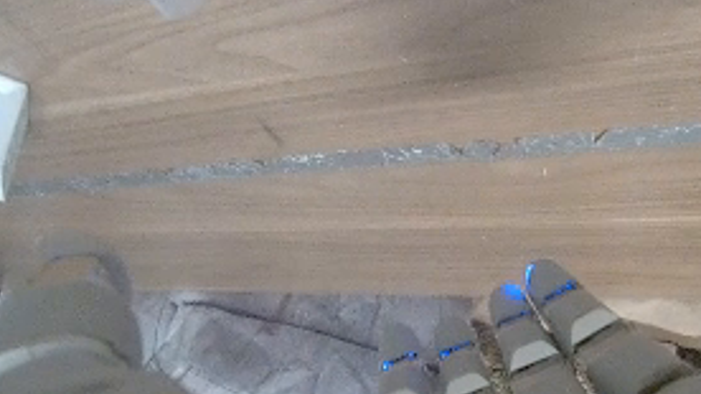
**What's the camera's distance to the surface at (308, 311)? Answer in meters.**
The depth is 0.679 m.

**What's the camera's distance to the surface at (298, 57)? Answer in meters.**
The depth is 0.305 m.

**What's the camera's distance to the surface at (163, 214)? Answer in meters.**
The depth is 0.539 m.

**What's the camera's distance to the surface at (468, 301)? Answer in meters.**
The depth is 0.584 m.

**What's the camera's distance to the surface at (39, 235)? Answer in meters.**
The depth is 0.668 m.

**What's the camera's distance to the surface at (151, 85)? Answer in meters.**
The depth is 0.361 m.

